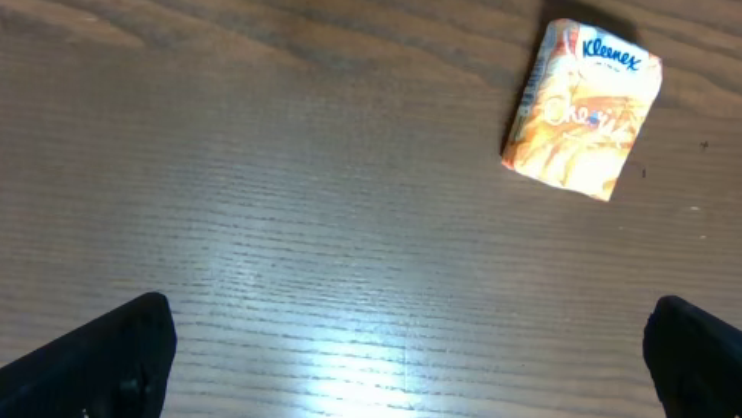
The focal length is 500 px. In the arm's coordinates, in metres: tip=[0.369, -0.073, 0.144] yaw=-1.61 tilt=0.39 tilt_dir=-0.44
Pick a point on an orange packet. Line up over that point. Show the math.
Orange packet: at (595, 77)
Going straight down, the gripper lands at: (356, 184)
Gap right in the image ≈ 0.107 m
Gap up in the image ≈ 0.054 m
Image right, in the arm's axes = (cos(yaw), sin(yaw)) = (cos(-1.61), sin(-1.61)) = (-0.039, -0.999)
Image up, in the arm's axes = (-sin(yaw), cos(yaw)) = (0.999, -0.039)
Move = gap right × image right + gap up × image up = 0.107 × (-0.039, -0.999) + 0.054 × (0.999, -0.039) = (0.050, -0.109) m
New position = tip + move = (0.369, -0.073) + (0.050, -0.109) = (0.419, -0.182) m
Distance to move = √(0.050² + (-0.109)²) = 0.120 m
Lined up to begin with (within 0.02 m)? 0.120 ≥ 0.02, so no
